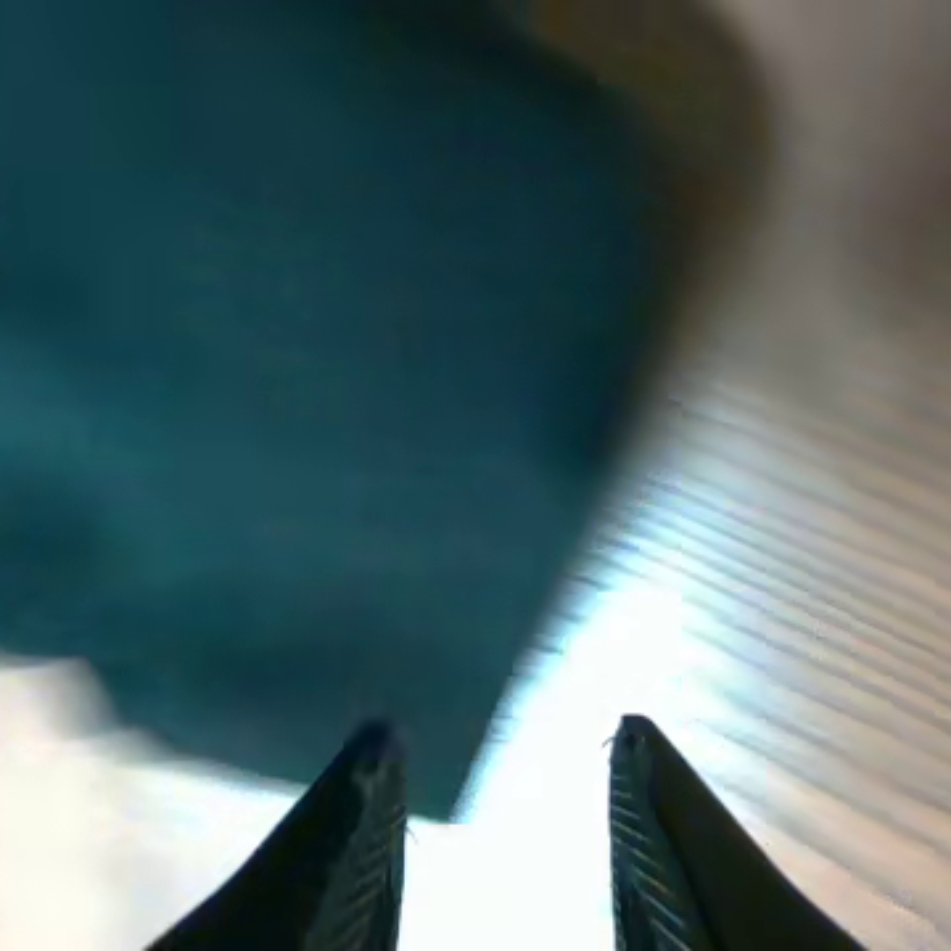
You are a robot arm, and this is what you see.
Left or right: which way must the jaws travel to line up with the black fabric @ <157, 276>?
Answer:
left
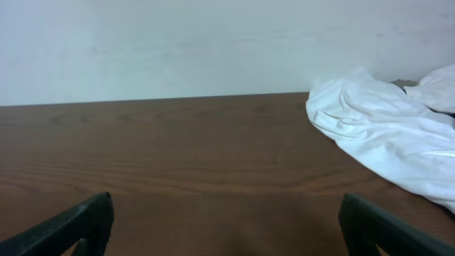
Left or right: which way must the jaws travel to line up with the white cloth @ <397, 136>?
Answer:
right
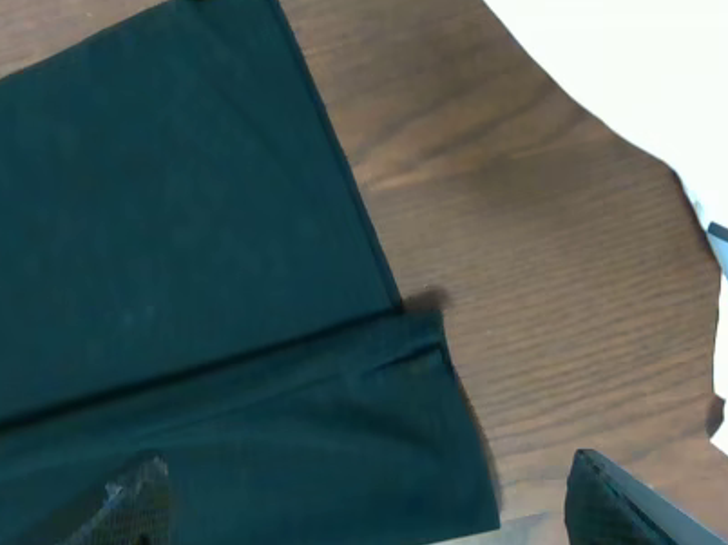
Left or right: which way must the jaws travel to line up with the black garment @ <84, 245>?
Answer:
left
